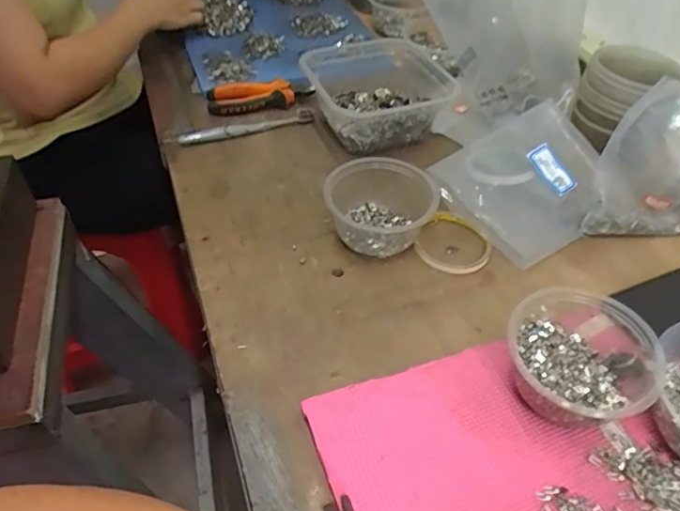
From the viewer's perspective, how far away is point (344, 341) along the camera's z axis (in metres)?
0.496

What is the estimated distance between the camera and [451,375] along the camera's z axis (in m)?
0.462

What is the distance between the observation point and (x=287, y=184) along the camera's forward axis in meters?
0.656

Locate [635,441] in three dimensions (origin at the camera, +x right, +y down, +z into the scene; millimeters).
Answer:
(233, 146, 427)

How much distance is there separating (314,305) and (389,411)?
0.134m

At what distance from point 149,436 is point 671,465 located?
3.302 ft

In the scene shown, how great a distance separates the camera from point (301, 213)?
2.022 feet

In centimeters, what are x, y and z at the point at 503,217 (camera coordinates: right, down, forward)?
(17.9, -4.2, 59.3)

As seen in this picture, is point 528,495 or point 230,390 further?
point 230,390

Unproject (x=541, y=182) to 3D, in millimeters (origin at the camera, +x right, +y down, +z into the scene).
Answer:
(236, -85, 635)

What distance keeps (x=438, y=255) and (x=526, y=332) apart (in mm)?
156

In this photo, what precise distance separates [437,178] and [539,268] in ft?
0.517

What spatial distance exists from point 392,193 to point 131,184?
525 mm

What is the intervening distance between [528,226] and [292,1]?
0.687 metres

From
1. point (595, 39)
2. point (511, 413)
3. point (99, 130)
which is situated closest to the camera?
point (511, 413)

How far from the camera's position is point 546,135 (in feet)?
2.235

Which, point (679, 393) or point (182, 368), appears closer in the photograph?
point (679, 393)

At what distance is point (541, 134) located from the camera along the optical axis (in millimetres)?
682

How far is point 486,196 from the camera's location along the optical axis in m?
0.600

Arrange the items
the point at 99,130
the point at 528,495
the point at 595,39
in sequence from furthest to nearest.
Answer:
the point at 99,130, the point at 595,39, the point at 528,495

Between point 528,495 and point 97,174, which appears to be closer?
point 528,495

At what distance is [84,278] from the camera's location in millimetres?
726

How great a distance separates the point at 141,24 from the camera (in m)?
0.773
